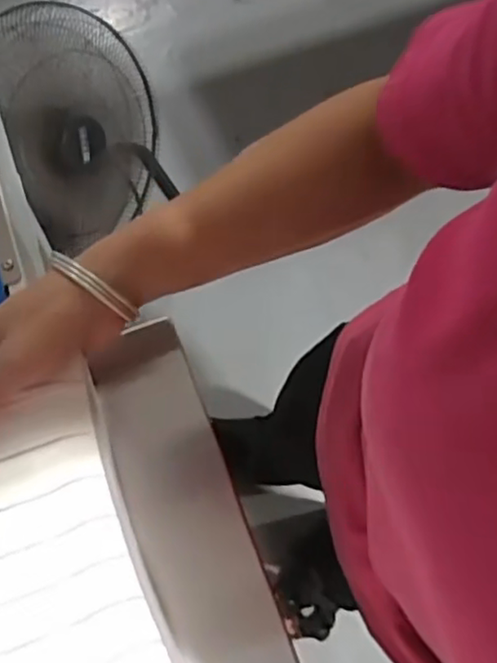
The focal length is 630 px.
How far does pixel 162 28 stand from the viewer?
4.960 ft

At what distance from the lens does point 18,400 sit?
1.180ft

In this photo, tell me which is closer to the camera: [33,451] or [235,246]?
[33,451]

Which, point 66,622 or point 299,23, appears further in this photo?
point 299,23

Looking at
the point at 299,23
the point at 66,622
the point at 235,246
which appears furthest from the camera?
the point at 299,23

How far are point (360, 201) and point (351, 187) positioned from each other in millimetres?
12

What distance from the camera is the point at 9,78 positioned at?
3.372 ft

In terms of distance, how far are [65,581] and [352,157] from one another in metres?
0.28

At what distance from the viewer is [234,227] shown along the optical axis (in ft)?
1.26

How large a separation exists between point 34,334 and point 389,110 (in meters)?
0.22

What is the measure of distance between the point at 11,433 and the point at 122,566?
0.300 feet

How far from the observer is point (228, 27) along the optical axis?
1.55 metres

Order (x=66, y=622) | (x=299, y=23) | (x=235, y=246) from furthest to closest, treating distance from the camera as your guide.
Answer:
(x=299, y=23)
(x=235, y=246)
(x=66, y=622)

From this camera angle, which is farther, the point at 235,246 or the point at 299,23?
the point at 299,23

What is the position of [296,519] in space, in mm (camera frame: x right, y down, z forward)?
(78, 334, 1289)

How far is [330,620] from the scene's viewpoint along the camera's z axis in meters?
1.24

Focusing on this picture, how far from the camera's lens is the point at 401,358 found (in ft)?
0.83

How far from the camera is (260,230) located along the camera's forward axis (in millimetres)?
393

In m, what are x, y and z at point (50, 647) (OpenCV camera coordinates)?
(-0.101, 0.153, 0.338)

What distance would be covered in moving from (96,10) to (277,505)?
1229 mm

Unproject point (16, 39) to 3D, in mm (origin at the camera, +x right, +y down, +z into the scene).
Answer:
(-404, -511, 996)

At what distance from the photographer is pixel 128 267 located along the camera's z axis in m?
0.36

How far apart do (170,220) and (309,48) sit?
1.39 metres
